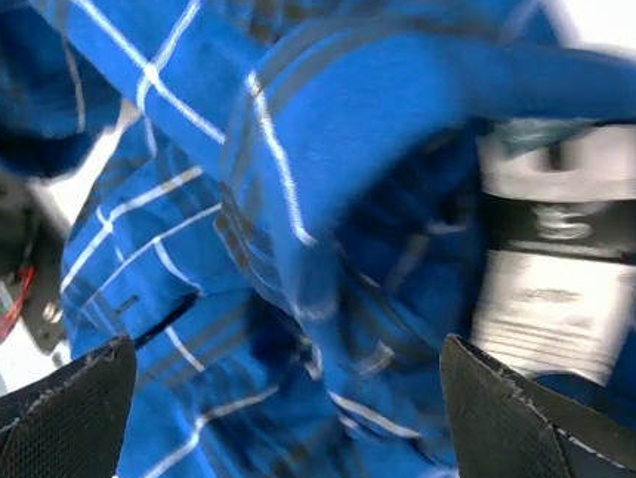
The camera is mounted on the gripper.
Question: What depth would a depth sensor at the camera report for the point at (493, 398) (millimetres)? No need to be exact.
Answer: 110

Question: What depth would a depth sensor at the camera report for the point at (238, 431) (millimetres)? No need to be exact.
Answer: 250

Question: What depth would a depth sensor at the camera report for the point at (243, 466) (millimetres)? No need to be exact.
Answer: 244

Question: What depth would a depth sensor at the camera report for the point at (159, 351) (millimetres)? No need to be exact.
Answer: 262

Question: What depth would a depth sensor at the camera report for the point at (197, 344) (millimetres)? No need to be exact.
Answer: 258

